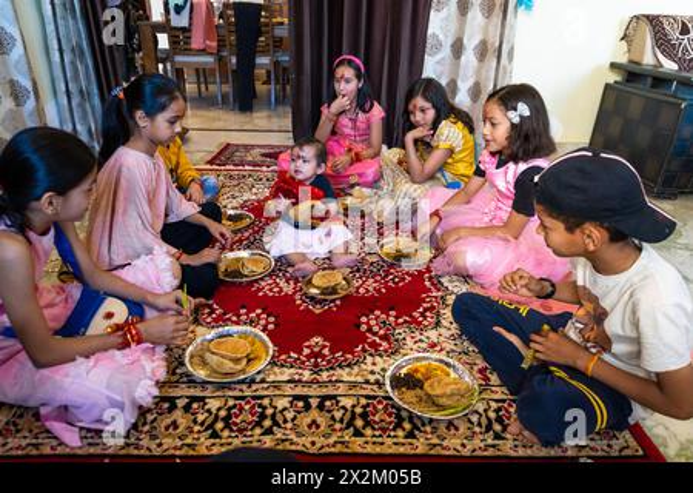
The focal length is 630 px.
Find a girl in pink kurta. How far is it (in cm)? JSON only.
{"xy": [150, 196], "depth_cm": 192.1}
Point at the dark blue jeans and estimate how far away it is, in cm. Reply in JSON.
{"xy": [539, 384], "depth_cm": 139.4}
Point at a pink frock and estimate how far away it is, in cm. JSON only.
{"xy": [493, 214], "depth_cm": 214.8}
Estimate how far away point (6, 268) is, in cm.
129.8
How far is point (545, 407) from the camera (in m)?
1.36
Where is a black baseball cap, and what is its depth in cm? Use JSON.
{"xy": [602, 194], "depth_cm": 126.4}
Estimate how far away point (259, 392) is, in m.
1.53
